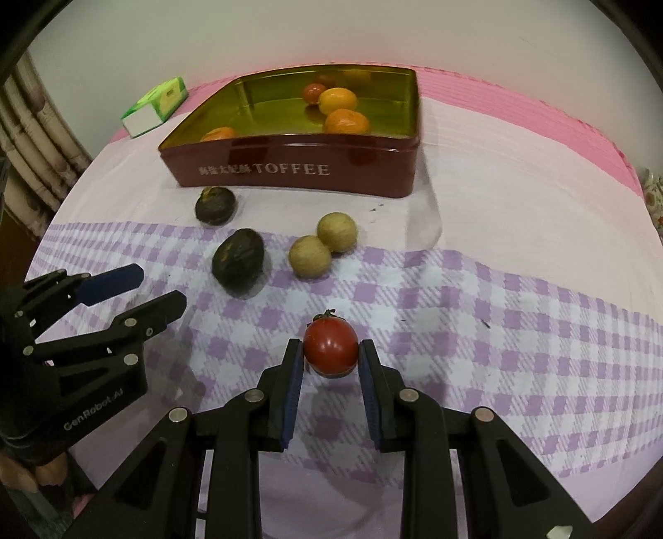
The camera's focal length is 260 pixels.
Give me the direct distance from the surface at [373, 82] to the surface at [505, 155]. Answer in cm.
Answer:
16.9 cm
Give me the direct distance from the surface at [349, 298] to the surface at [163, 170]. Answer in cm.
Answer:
28.1 cm
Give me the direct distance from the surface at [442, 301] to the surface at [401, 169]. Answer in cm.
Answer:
8.9 cm
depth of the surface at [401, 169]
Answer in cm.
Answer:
15.3 cm
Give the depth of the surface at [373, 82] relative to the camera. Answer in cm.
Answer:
22.8 cm
